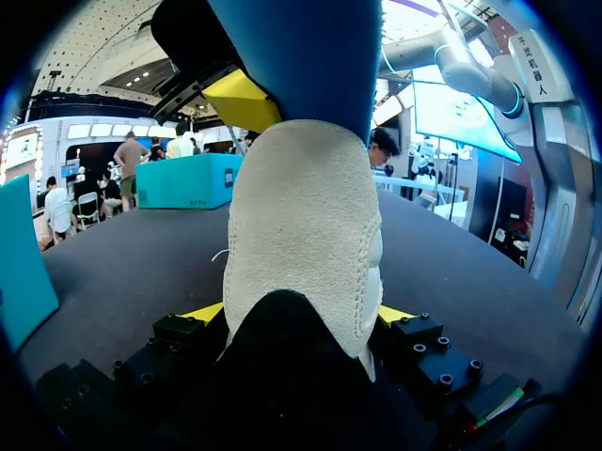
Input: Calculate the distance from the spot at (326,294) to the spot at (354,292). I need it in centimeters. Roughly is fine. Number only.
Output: 1
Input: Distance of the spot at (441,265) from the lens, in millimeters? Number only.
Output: 218
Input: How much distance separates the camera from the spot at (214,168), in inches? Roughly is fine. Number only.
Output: 18
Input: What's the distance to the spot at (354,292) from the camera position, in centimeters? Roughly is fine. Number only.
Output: 6
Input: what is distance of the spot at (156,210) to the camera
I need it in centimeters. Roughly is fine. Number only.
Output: 45
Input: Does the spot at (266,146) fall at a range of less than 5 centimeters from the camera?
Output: No
